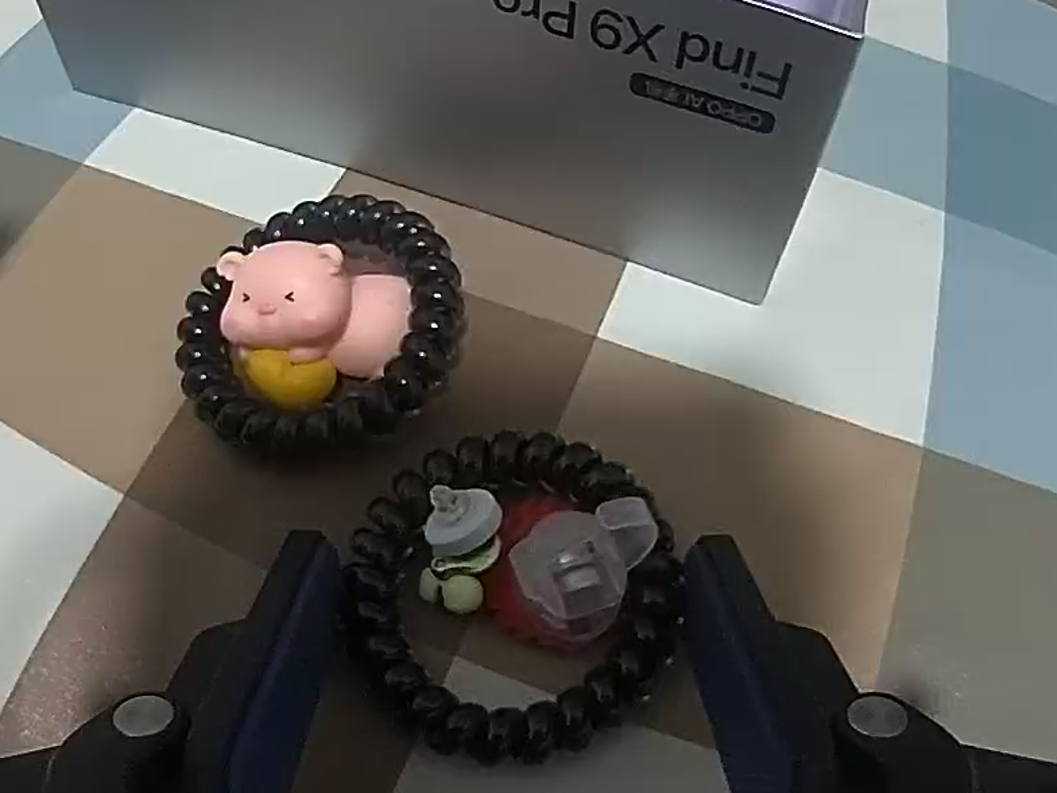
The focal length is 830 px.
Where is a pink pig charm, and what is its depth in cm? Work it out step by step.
Position in the image: (293, 294)
Opposite edges: (231, 281), (407, 328)
Size in pixels = √((407 - 231)² + (328 - 281)²) = 182 px
Real size ≈ 3.1 cm
Depth = focal length · real size / size in pixels = 830 · 3.1 / 182 = 14.1 cm
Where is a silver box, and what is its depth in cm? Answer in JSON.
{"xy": [570, 2], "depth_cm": 11.7}
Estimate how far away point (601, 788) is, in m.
0.106
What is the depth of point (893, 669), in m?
0.115
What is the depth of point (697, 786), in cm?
10.6
